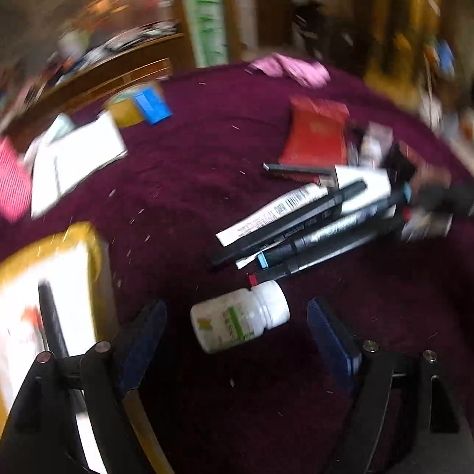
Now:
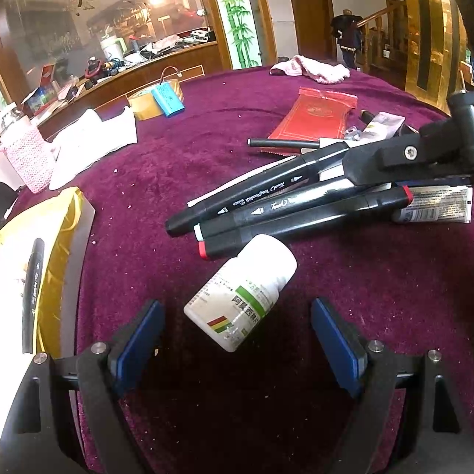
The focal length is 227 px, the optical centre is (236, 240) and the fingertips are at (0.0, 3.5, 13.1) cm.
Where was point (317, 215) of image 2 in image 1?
[344, 244]
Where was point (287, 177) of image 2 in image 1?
[319, 213]
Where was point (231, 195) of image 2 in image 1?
[273, 232]
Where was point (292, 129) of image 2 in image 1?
[301, 152]
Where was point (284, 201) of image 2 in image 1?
[318, 234]
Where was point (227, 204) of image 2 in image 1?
[269, 240]
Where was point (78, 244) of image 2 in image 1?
[106, 292]
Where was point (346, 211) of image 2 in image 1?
[362, 238]
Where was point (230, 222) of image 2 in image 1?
[275, 256]
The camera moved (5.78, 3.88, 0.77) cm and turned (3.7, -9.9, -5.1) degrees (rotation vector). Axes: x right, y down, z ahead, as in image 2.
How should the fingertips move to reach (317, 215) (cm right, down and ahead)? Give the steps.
Same point in image 1: (344, 244)
Lens distortion: too large to triangulate
Depth ≈ 13.0 cm
Right of the camera ≈ 4.9 cm
Down from the camera ≈ -1.5 cm
Offset = (right, down, depth) - fingertips = (4.9, -1.5, 13.0) - (0.0, 3.5, 13.1) = (4.9, -5.0, -0.1) cm
Is that point where the fingertips would close? no
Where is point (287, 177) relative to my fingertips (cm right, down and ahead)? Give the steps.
Same point in image 1: (319, 213)
Lens distortion: small
Without the rotation = (319, 213) rotated by (-3.7, 9.9, 5.1) degrees = (368, 236)
Shift in x = 368 - 287 = 81 px
Pixels from centre = 368 - 236 = 132 px
Depth = (focal length × move right - pixels from centre × move ahead) / shift = (227 × 5.78 - 132 × 0.77) / 81 = (1312.06 - 101.64) / 81 = 1210.42 / 81 = 14.9 cm
Right of the camera ≈ 3.5 cm
Down from the camera ≈ -4.3 cm
Offset = (right, down, depth) - fingertips = (3.5, -4.3, 14.9) - (0.0, 3.5, 13.1) = (3.5, -7.8, 1.8) cm
Is that point where the fingertips would close? no
